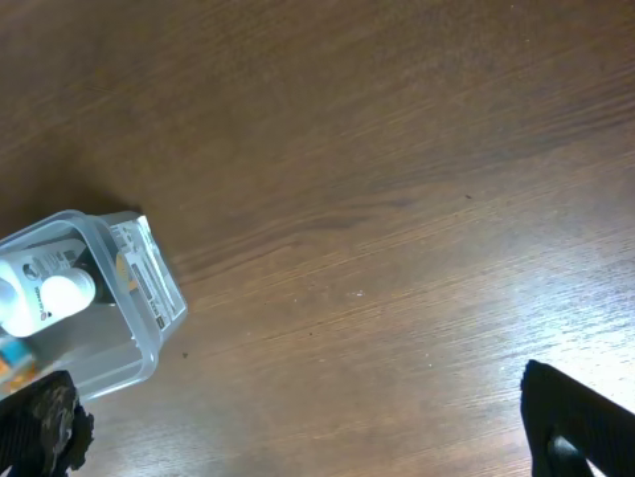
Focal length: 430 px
Q1. Measured only along the gripper's pointing direction, how far away from the fingertips is the white bottle in centimeters? Use a full sentence.
A1. The gripper's remaining advance to be level with the white bottle is 18.2 cm.

Q2. Measured only along the gripper's pointing direction, how far away from the fingertips is the container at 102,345 in centimeters? Use a full sentence.
A2. The gripper's remaining advance to be level with the container is 27.1 cm.

Q3. Measured only along the gripper's pointing direction, how far away from the fingertips is the white cap at 69,286 in centimeters? Use a full sentence.
A3. The gripper's remaining advance to be level with the white cap at 69,286 is 17.3 cm.

Q4. Which direction and how far sideways to align the fingertips with the white bottle in centimeters? Use a full sentence.
A4. The left/right displacement of the white bottle relative to the tool tip is 19.5 cm left.

Q5. The gripper must shift which way to line up with the white cap at 69,286, left or right? Use a full sentence.
A5. To reach the white cap at 69,286, the hand has to go left.

